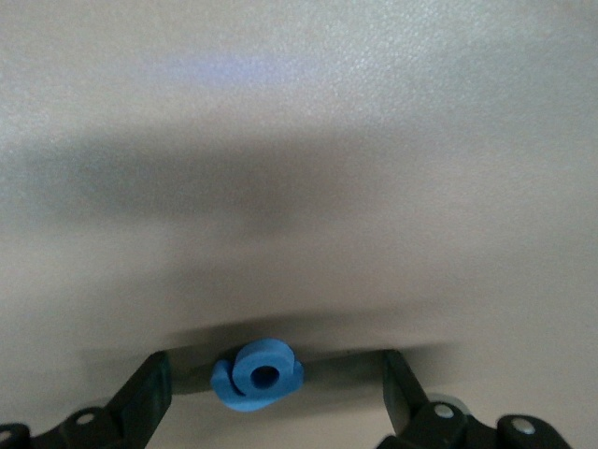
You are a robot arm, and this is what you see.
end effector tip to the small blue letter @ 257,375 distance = 2.4 cm
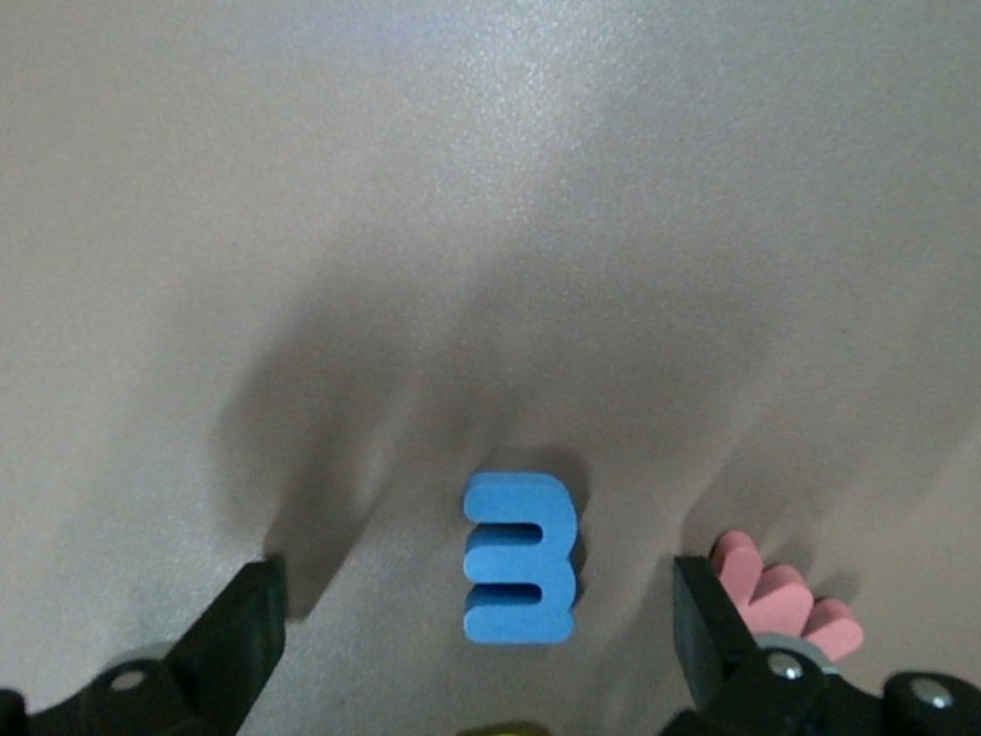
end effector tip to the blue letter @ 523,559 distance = 2.6 cm
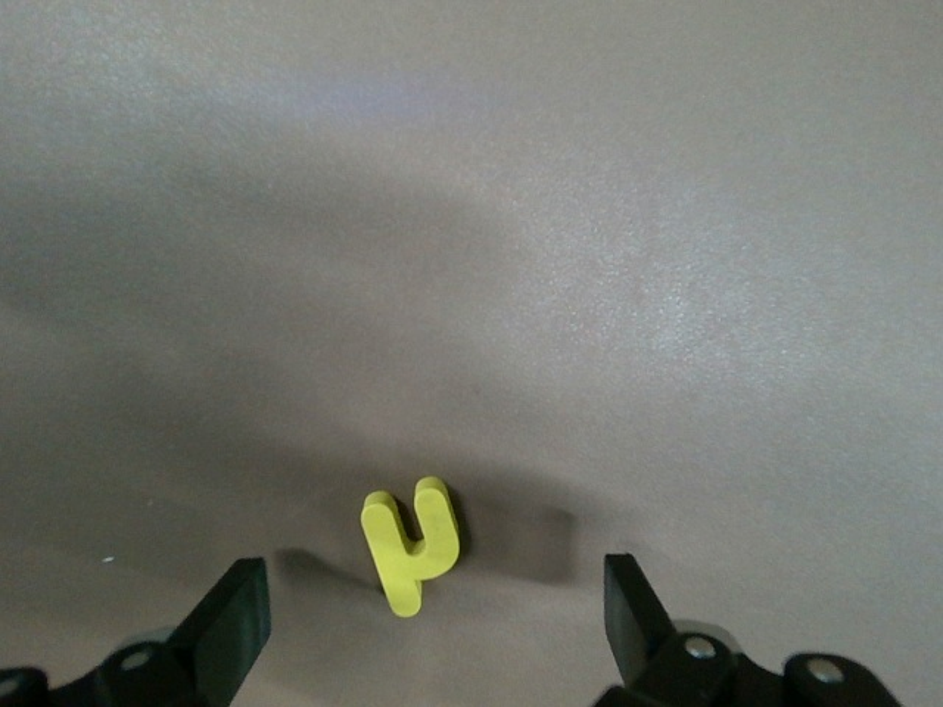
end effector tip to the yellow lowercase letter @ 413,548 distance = 1.3 cm
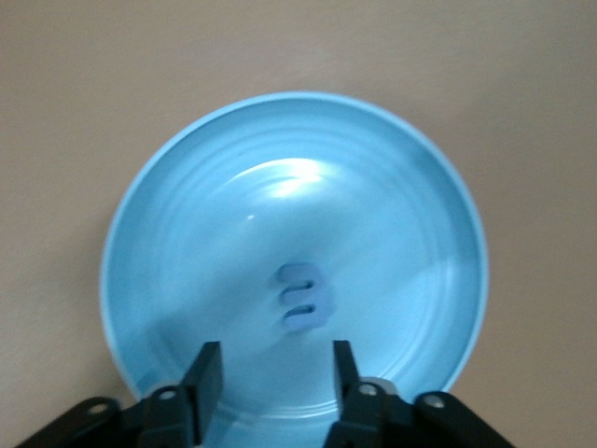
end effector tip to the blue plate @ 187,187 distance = 9.4 cm
